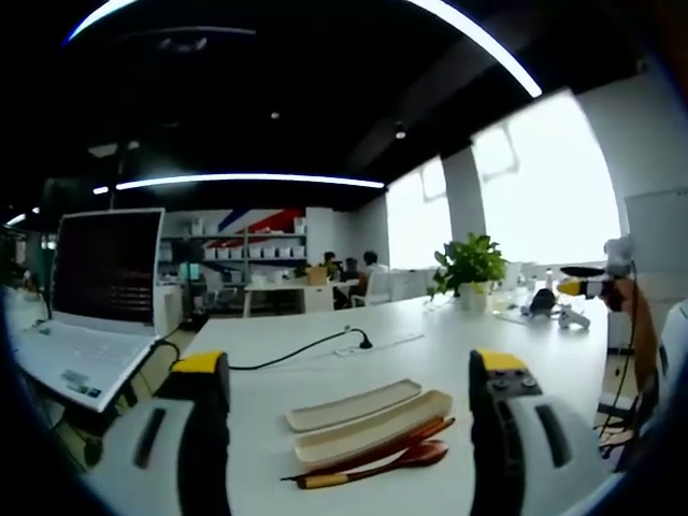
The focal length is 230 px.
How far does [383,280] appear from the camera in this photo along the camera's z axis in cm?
282.1

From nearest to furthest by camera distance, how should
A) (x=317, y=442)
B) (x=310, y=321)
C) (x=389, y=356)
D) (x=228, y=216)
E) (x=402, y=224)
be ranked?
(x=317, y=442)
(x=389, y=356)
(x=310, y=321)
(x=402, y=224)
(x=228, y=216)

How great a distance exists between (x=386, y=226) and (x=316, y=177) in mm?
1838

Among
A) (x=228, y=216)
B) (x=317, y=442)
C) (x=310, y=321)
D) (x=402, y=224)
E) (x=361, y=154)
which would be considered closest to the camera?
(x=317, y=442)

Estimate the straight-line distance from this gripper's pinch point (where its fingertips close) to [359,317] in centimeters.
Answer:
92.5

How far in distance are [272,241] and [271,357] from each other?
191.86 inches

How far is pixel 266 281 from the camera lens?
10.484 ft

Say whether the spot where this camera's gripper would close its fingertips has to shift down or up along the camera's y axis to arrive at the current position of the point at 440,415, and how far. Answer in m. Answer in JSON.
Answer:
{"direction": "down", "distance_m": 0.189}

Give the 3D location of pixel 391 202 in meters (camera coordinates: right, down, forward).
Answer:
(0.852, -1.093, 4.592)

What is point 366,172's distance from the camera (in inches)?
172.69

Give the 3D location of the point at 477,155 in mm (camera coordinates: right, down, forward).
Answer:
(1750, -1373, 2534)

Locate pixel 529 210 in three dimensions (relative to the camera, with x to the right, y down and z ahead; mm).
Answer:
(2044, -511, 1944)

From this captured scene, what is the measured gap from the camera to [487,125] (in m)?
2.136

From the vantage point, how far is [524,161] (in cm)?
190.4

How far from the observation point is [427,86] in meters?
1.826

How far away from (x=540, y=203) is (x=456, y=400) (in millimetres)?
2575

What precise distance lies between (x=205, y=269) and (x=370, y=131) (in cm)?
438.5

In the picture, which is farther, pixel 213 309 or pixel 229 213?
pixel 229 213

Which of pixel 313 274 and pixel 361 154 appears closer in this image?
pixel 313 274

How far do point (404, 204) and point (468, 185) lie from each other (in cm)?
160.0

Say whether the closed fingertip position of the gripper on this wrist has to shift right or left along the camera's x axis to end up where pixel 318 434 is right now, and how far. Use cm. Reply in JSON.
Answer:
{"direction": "left", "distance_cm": 4.1}

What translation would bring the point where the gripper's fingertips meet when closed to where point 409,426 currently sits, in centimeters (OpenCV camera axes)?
(7.9, 17.6, 10.2)

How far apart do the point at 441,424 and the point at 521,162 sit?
2.882 m

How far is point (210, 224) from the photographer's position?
454.7cm

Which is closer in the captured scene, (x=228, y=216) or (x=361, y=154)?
(x=361, y=154)

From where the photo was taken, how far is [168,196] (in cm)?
404.2

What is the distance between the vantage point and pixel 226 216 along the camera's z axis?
478.6 centimetres
